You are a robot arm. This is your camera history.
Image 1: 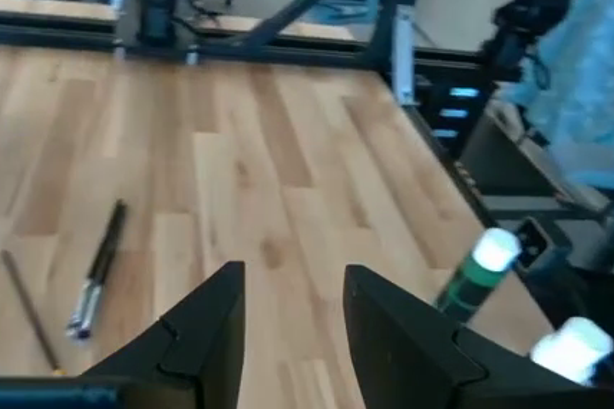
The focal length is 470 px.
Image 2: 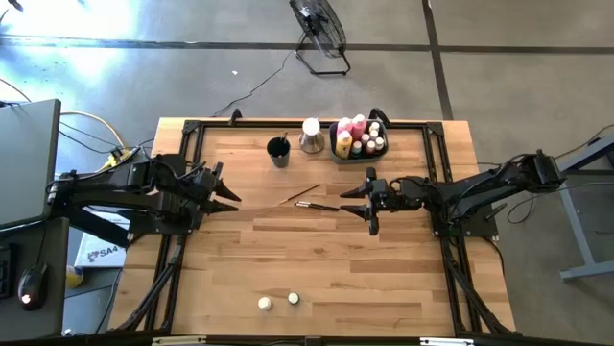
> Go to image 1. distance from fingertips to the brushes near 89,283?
Distance from the claw tips to the brushes near 89,283 is estimated at 31.3 cm.
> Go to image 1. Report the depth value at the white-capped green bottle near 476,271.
The depth at the white-capped green bottle near 476,271 is 36.3 cm.
